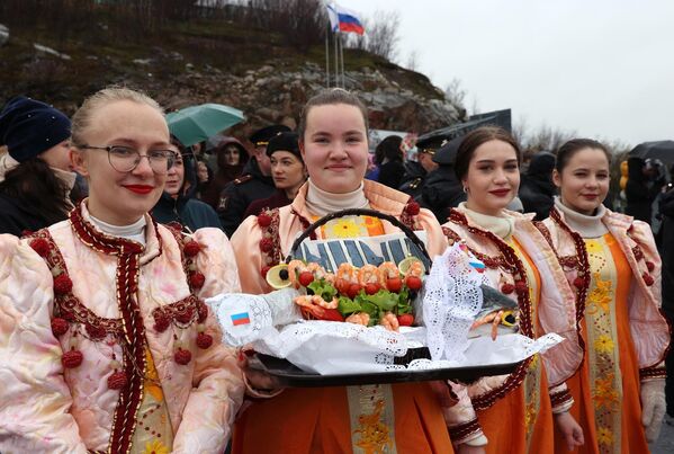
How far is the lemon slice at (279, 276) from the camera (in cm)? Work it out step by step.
Edges: (280, 263), (280, 289)
Actual size: about 7.8 cm
Apparent size = 289 - 263 = 26 px
Focal length: about 640 px
Distance from the camera = focal length * actual size / apparent size = 640 * 7.8 / 26 = 192.0 cm
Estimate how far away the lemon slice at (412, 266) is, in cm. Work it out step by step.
Edges: (398, 266), (424, 266)
Actual size: about 8.2 cm
Apparent size = 424 - 398 = 26 px
Distance from the camera = focal length * actual size / apparent size = 640 * 8.2 / 26 = 201.8 cm
